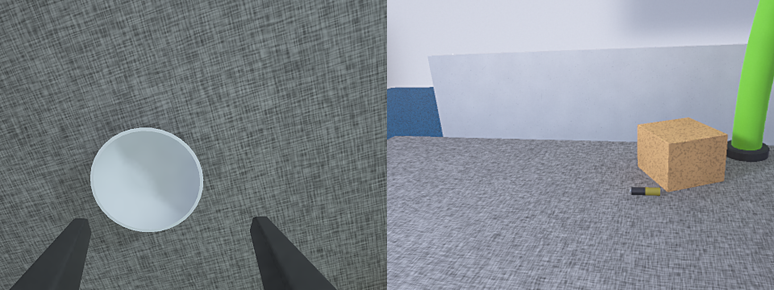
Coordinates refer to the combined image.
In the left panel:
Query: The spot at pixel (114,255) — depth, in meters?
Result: ~0.291 m.
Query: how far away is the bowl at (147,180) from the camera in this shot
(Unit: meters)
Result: ~0.265 m.
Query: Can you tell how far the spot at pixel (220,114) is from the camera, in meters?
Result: ~0.255 m.
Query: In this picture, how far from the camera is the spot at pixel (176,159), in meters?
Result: ~0.258 m.
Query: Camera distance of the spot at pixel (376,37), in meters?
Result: ~0.247 m.
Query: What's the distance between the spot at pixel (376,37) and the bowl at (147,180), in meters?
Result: ~0.246 m.
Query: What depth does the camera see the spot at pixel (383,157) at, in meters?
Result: ~0.279 m.
